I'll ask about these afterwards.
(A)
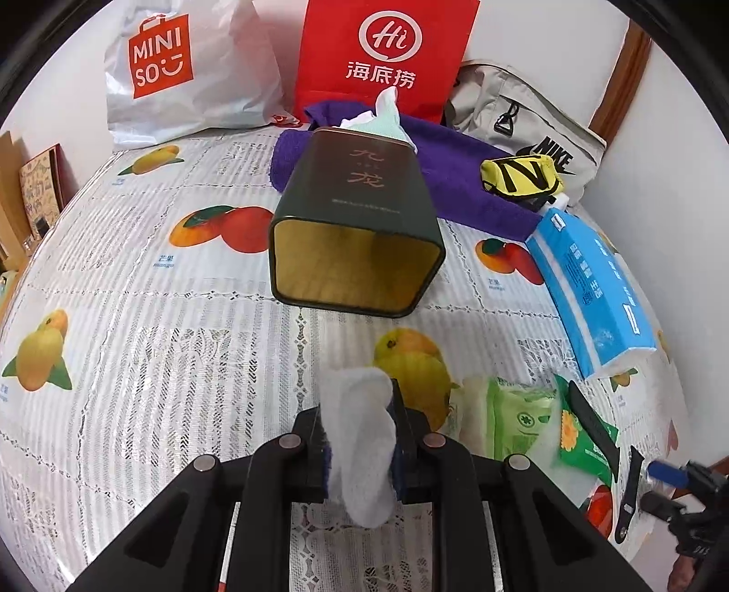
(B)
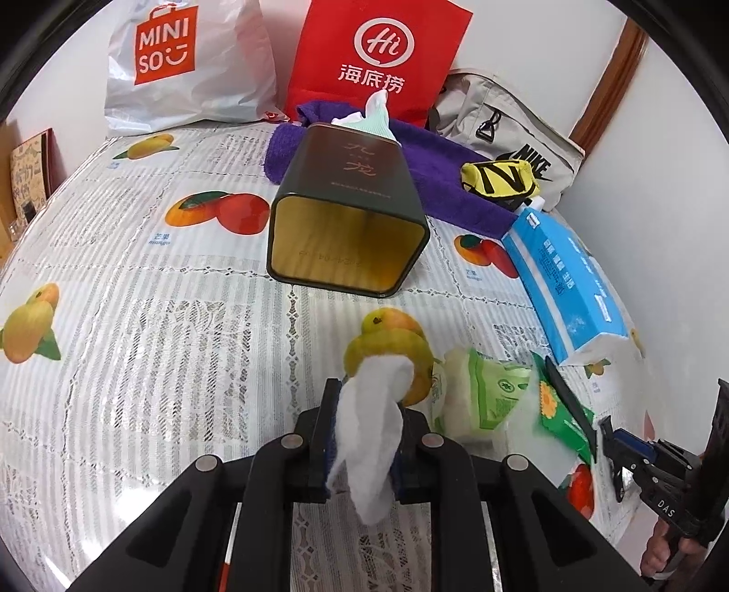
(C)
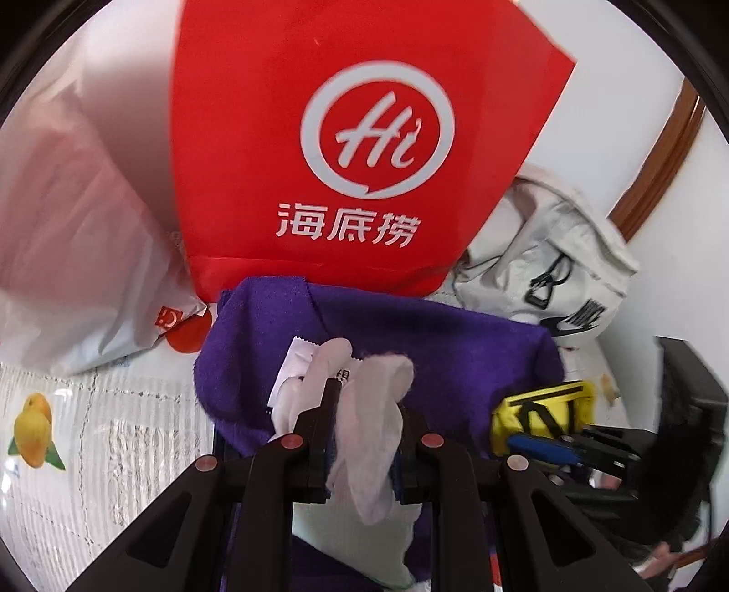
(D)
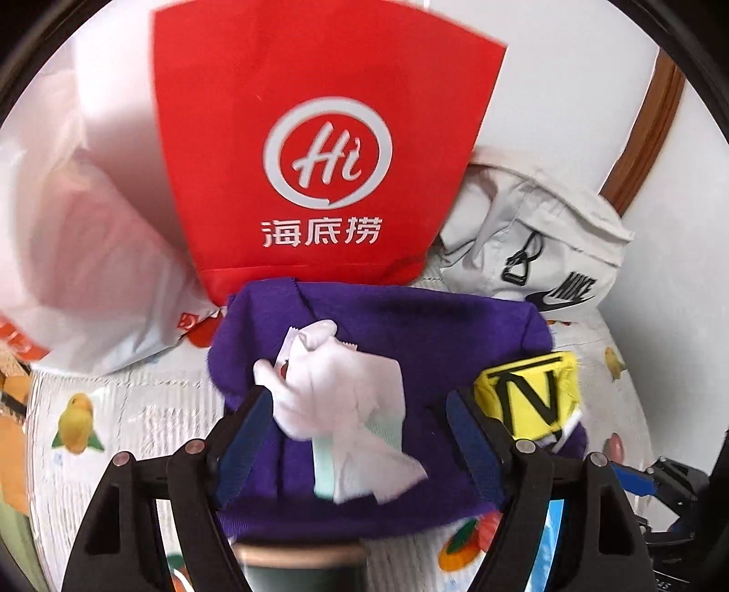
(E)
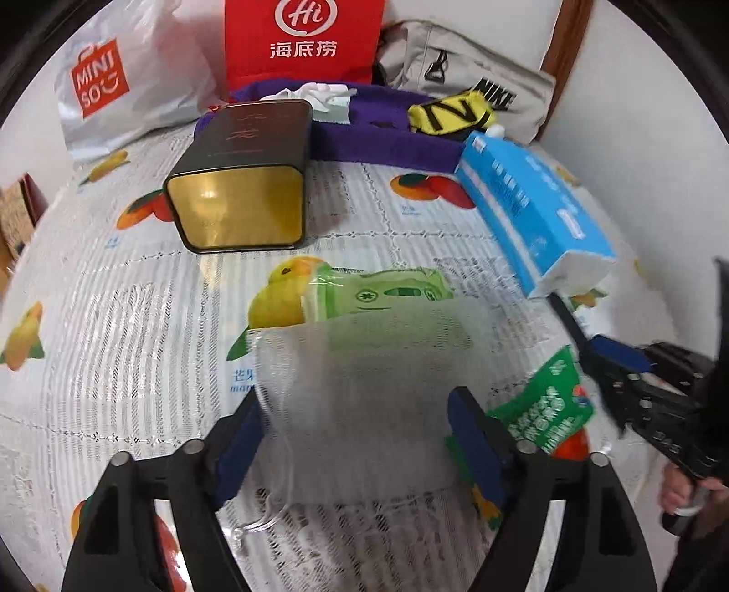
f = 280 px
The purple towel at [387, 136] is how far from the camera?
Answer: Measured from the camera, the purple towel at [387, 136] is 21.4 centimeters away.
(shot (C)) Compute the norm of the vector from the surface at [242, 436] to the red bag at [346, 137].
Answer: The red bag at [346, 137] lies at a distance from the surface at [242, 436] of about 17.2 centimeters.
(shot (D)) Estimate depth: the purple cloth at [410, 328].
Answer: The distance between the camera and the purple cloth at [410, 328] comes out to 28.2 centimeters.
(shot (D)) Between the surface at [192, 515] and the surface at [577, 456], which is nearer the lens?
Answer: Checking the surface at [577, 456] against the surface at [192, 515], the one with less depth is the surface at [192, 515].
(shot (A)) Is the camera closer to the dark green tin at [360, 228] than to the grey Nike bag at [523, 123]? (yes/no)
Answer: Yes.
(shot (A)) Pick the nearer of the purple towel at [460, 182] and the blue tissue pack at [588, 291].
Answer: When the purple towel at [460, 182] and the blue tissue pack at [588, 291] are compared by distance to the camera, the closer is the blue tissue pack.
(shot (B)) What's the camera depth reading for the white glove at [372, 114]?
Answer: The distance from the camera to the white glove at [372, 114] is 22.9 centimeters.
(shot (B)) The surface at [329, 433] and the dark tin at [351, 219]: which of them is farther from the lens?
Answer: Of the surface at [329, 433] and the dark tin at [351, 219], the one with the larger depth is the dark tin at [351, 219].
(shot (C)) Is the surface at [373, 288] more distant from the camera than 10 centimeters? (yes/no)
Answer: Yes.
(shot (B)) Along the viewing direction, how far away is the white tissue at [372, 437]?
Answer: The z-distance from the camera to the white tissue at [372, 437] is 7.7 centimeters.
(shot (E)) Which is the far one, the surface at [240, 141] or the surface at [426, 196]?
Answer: As for the surface at [240, 141] and the surface at [426, 196], the farther away is the surface at [426, 196].
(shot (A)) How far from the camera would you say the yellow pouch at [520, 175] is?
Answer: The depth of the yellow pouch at [520, 175] is 26.7 centimeters.
